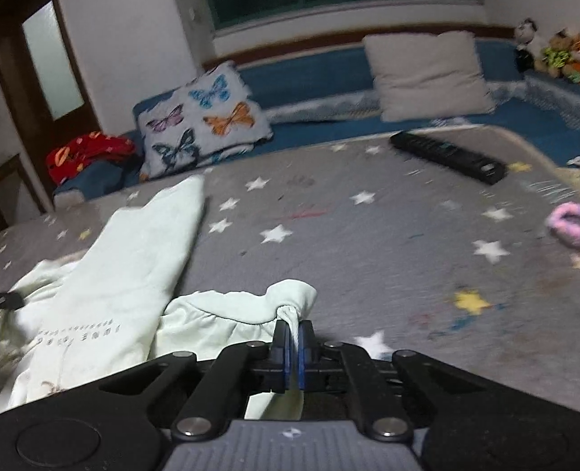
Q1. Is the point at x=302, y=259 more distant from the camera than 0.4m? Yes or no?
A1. no

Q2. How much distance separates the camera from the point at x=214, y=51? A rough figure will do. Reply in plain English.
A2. That's 2.1m.

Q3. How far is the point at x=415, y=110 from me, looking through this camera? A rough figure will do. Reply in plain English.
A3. The depth is 1.5m.

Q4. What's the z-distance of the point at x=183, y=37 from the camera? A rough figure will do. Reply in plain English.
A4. Around 1.7m.

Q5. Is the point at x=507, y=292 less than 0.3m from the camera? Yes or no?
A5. yes

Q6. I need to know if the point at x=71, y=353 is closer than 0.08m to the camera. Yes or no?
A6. no

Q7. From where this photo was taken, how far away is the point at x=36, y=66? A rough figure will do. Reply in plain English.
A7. 1.9m.

